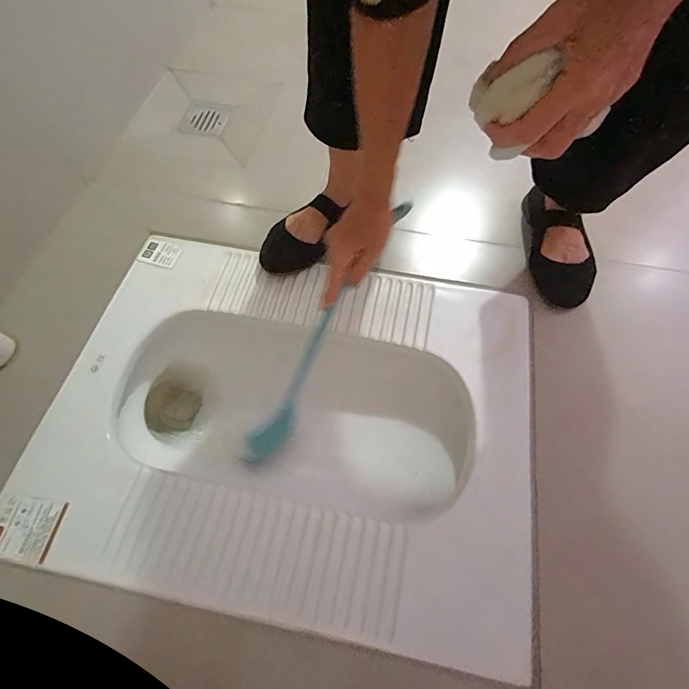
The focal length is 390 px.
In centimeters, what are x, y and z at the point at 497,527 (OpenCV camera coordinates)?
(17.1, 20.2, 43.8)

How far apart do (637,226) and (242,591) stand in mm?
1214

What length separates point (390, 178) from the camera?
0.398 m

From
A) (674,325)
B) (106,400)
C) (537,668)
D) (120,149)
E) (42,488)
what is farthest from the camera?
(674,325)

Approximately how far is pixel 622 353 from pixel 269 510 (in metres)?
0.940

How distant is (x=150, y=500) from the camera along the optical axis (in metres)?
0.456

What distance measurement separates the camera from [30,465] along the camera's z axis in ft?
1.534

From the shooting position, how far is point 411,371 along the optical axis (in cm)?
63.2

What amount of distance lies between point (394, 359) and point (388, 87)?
399 mm

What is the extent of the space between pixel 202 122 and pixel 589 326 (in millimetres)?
1041

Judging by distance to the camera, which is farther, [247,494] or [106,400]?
[106,400]

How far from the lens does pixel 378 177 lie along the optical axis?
39.3 cm

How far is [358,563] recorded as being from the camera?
429mm

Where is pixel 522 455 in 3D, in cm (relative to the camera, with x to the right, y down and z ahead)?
(21.1, 13.0, 46.2)

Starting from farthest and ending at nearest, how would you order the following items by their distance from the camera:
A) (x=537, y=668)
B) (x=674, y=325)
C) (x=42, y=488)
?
(x=674, y=325), (x=42, y=488), (x=537, y=668)

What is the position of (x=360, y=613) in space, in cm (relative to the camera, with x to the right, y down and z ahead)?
(1.7, 27.1, 40.8)

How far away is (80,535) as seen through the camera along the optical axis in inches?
17.30

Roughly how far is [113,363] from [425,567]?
459 mm

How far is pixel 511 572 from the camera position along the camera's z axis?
0.417 metres

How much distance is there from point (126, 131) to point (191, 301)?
41.8cm

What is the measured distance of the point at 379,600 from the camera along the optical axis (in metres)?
0.412

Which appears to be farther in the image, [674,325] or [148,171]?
[674,325]

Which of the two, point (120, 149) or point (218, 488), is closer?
point (218, 488)
